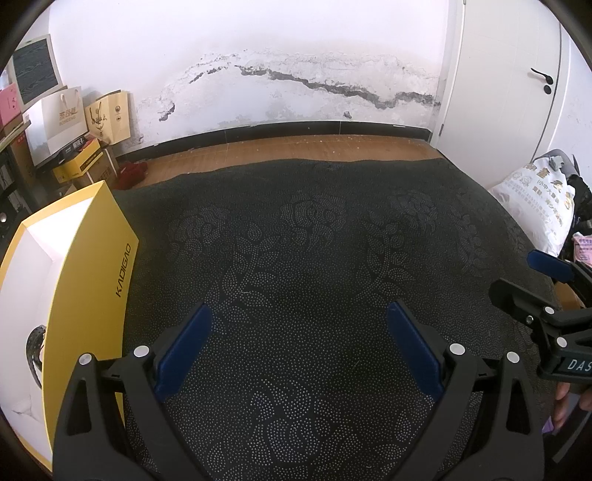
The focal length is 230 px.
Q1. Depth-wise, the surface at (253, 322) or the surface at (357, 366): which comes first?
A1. The surface at (357, 366) is closer.

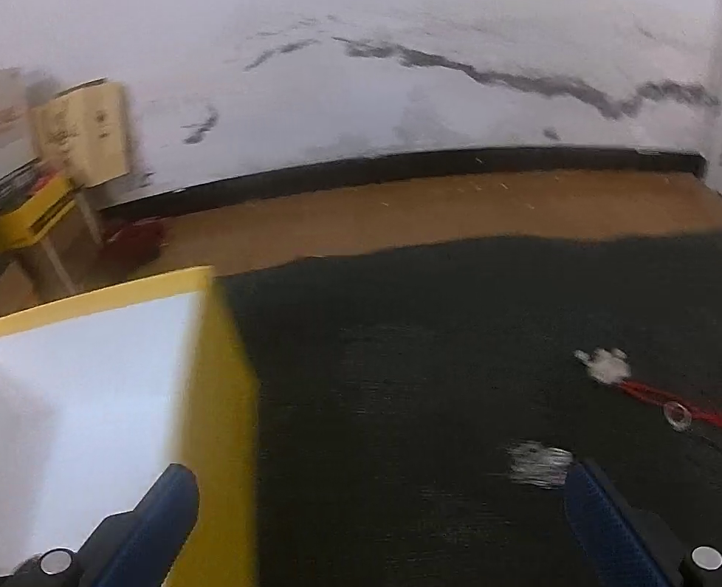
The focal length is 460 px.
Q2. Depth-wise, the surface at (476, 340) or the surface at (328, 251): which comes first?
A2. The surface at (476, 340) is closer.

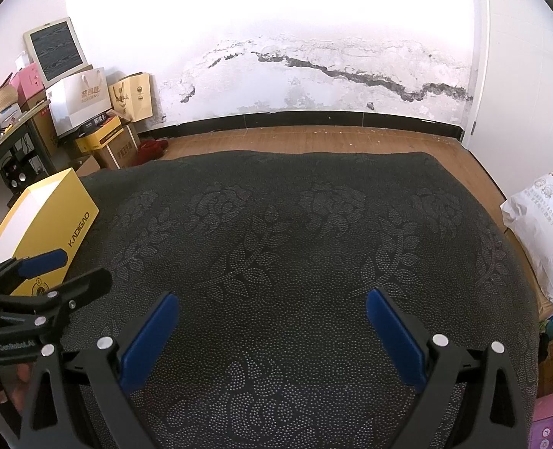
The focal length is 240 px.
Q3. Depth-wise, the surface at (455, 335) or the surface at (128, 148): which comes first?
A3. The surface at (455, 335) is closer.

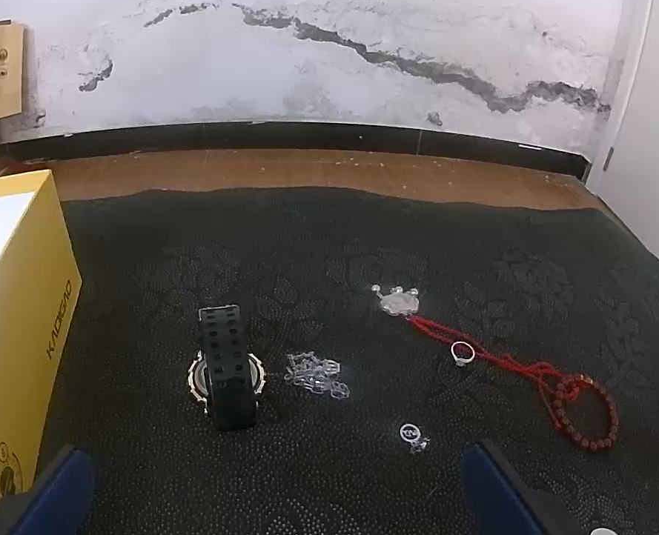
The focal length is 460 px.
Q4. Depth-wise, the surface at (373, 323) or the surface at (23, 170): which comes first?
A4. The surface at (373, 323) is closer.

